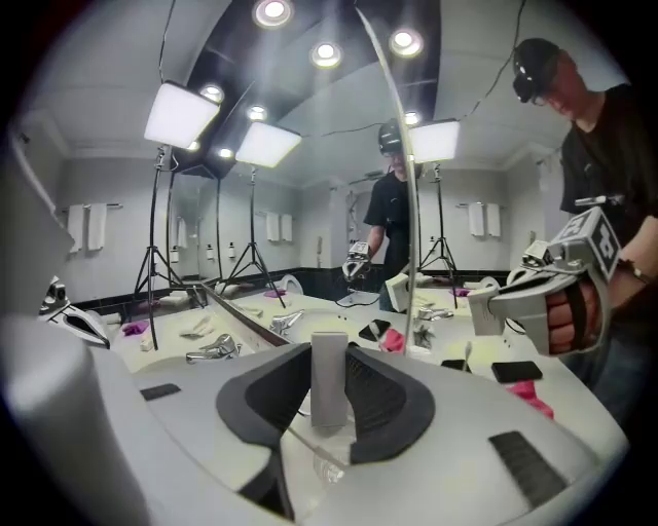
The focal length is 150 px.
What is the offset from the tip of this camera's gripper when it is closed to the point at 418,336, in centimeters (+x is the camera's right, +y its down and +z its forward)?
(34.8, 21.9, 41.4)

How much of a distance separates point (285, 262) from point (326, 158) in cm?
142.8

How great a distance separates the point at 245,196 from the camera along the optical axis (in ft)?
5.205

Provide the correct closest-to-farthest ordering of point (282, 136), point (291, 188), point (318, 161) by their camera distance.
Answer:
point (282, 136)
point (318, 161)
point (291, 188)

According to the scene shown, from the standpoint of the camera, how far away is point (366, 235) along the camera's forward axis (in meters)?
2.355

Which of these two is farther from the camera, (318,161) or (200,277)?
(318,161)

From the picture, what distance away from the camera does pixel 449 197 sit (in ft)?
4.860

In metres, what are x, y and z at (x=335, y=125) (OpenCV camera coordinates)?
(0.042, -1.158, 1.013)

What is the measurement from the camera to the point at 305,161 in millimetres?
1575

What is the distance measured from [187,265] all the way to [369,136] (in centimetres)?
216.9

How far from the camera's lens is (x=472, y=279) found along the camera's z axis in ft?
4.727

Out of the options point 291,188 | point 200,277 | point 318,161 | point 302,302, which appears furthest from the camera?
point 291,188

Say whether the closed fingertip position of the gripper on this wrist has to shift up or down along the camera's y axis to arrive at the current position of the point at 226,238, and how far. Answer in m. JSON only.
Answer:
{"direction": "up", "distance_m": 0.349}

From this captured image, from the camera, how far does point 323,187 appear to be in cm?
196.6

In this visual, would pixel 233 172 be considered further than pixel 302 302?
Yes

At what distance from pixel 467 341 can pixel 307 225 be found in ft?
6.944

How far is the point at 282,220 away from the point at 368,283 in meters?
1.674

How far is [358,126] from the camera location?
1015 mm

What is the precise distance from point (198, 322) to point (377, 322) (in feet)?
2.676

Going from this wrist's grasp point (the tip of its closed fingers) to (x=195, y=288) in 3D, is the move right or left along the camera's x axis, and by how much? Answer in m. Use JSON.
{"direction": "left", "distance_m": 0.955}

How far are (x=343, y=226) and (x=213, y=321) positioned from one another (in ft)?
6.523

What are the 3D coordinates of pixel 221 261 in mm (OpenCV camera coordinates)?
(-1157, -51, 1442)

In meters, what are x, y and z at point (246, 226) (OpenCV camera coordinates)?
(-0.979, -0.461, 1.633)

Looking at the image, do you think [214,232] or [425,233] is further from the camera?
[425,233]

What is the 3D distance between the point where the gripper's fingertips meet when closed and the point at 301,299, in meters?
1.028

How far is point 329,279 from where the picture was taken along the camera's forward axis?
2.075 meters

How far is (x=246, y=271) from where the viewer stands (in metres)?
1.694
